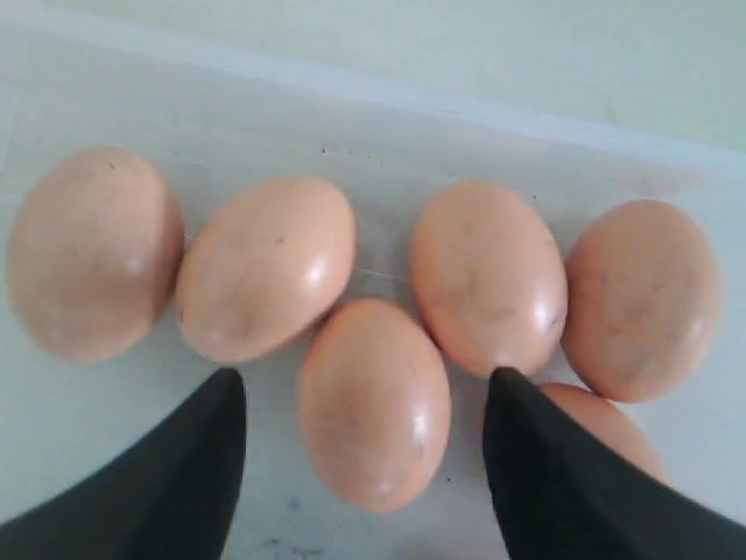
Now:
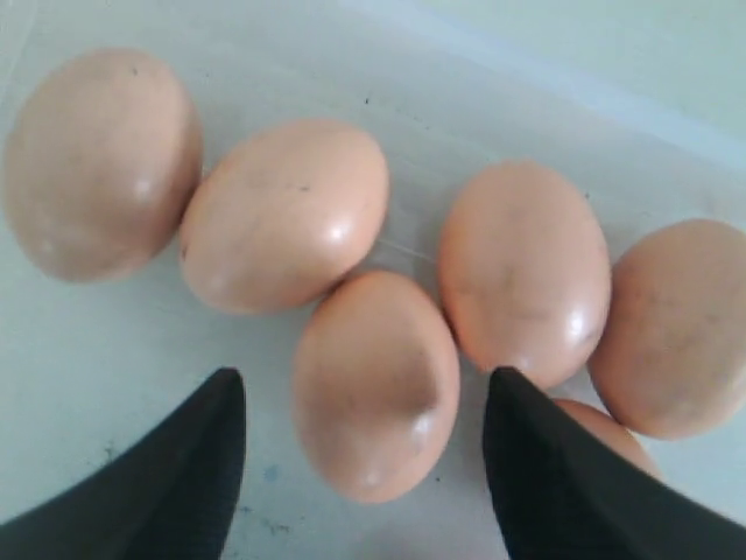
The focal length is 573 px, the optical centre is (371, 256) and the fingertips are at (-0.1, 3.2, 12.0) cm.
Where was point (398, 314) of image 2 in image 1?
[383, 334]
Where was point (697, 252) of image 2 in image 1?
[635, 231]
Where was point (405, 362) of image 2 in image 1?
[396, 377]
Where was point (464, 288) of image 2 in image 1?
[438, 301]
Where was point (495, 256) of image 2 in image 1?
[459, 267]
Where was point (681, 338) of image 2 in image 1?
[635, 309]
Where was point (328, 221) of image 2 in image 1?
[306, 264]
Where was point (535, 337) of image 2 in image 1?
[507, 332]
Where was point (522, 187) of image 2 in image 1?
[471, 203]
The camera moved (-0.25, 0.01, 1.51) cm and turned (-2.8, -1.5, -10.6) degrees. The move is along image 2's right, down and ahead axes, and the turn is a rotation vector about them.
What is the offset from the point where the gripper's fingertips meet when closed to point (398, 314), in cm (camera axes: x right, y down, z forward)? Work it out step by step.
Match in image 1: (383, 334)
Lens distortion: small
Corrected for the turn = (383, 334) rotated by (2.8, 1.5, 10.6) degrees = (386, 308)
Parallax in x = 386 - 398 = -12 px
Pixels from centre = 386 - 371 = 15 px
Depth = (focal length * move right - pixels from centre * move ahead) / parallax = (573 * (-0.25) - 15 * 1.51) / (-12) = (-143.25 - 22.65) / (-12) = -165.9 / (-12) = 13.8 cm
Right of the camera = (x - centre x) * depth / focal length = (398 - 371) * 13.8 / 573 = 0.7 cm
Down from the camera = (y - centre y) * depth / focal length = (314 - 256) * 13.8 / 573 = 1.4 cm
Offset = (right, down, depth) - fingertips = (0.7, 1.4, 13.8) - (-0.1, 3.2, 12.0) = (0.8, -1.8, 1.8) cm
Between the fingers? no
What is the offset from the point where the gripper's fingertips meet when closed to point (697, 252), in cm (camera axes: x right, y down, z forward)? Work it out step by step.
Match in image 1: (635, 231)
Lens distortion: small
Corrected for the turn = (635, 231) rotated by (2.8, 1.5, 10.6) degrees = (656, 254)
Parallax in x = 656 - 697 = -41 px
Pixels from centre = 656 - 371 = 285 px
Depth = (focal length * move right - pixels from centre * move ahead) / parallax = (573 * (-0.25) - 285 * 1.51) / (-41) = (-143.25 - 430.35) / (-41) = -573.6 / (-41) = 14.0 cm
Right of the camera = (x - centre x) * depth / focal length = (697 - 371) * 14.0 / 573 = 8.0 cm
Down from the camera = (y - centre y) * depth / focal length = (252 - 256) * 14.0 / 573 = -0.1 cm
Offset = (right, down, depth) - fingertips = (8.0, -0.1, 14.0) - (-0.1, 3.2, 12.0) = (8.1, -3.3, 2.0) cm
Between the fingers? no
